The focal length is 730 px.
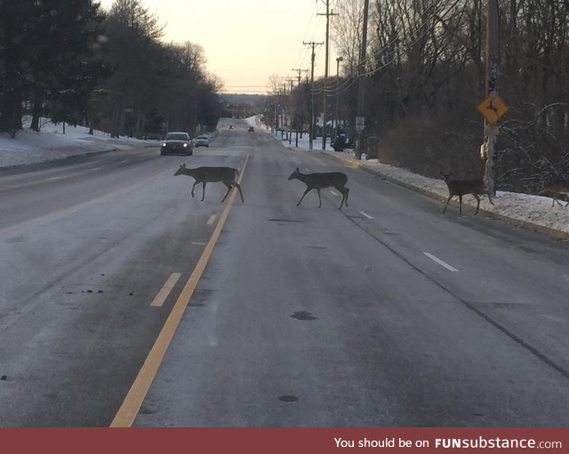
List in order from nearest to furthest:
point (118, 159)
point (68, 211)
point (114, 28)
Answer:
point (68, 211)
point (118, 159)
point (114, 28)

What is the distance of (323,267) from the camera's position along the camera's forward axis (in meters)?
10.6

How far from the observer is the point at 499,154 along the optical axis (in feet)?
88.2

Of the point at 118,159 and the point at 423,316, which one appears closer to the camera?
the point at 423,316

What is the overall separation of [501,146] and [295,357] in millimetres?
23209

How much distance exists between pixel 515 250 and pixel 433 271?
3400 millimetres

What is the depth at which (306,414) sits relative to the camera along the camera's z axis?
4.82m

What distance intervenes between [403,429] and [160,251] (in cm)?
751

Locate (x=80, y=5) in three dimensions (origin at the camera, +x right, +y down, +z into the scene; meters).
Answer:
(-14.42, -15.61, 51.50)

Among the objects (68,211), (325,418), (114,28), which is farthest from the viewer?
(114,28)

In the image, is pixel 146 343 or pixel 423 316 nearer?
pixel 146 343

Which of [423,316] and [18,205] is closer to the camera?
[423,316]

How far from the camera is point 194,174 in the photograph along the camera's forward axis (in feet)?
66.1

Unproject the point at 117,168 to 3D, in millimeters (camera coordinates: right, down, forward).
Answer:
(-8048, -2811, 35188)

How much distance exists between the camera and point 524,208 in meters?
18.7

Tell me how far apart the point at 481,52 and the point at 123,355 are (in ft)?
109

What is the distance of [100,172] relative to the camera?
106 feet

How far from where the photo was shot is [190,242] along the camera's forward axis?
12.7 metres

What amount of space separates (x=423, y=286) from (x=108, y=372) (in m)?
4.97

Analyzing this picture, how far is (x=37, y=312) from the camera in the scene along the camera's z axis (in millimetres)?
7410

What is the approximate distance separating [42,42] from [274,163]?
59.1 ft

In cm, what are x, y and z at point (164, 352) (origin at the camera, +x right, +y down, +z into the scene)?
(-102, 105, 615)

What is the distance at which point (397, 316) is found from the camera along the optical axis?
7.69 metres
